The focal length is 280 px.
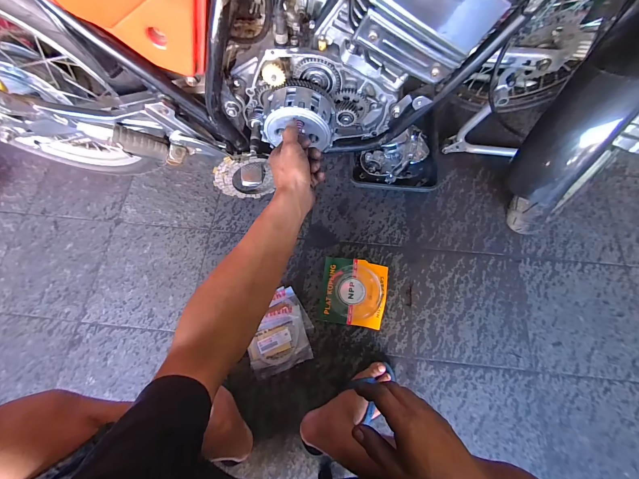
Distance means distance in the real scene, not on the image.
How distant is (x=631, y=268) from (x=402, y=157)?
0.68 m

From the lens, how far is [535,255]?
30.79 inches

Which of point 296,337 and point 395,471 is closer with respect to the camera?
point 395,471

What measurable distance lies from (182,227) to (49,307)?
1.324 ft

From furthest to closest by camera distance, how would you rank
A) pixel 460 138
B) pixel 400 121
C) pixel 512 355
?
pixel 460 138, pixel 512 355, pixel 400 121

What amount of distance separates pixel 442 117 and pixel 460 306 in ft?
2.16

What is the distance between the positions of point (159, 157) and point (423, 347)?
2.390 ft

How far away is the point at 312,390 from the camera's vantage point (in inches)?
27.30

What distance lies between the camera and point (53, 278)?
804 millimetres

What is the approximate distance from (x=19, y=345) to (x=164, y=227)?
18.23 inches

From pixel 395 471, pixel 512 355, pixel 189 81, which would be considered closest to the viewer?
pixel 395 471

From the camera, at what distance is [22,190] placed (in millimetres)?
898

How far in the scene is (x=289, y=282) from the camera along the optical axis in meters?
0.78

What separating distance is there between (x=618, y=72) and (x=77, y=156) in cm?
113.1

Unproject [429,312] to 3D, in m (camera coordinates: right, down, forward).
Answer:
(0.291, 0.192, 0.743)

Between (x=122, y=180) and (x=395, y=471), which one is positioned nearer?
(x=395, y=471)

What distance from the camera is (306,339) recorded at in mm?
721

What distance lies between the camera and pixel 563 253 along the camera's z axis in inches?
30.77

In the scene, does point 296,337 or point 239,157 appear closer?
point 239,157

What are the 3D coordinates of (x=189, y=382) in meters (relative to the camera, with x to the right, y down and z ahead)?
(-0.134, 0.148, 0.290)

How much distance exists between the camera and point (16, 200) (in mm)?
882

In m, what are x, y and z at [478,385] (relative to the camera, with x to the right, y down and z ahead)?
(0.385, 0.353, 0.681)

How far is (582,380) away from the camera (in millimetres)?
672
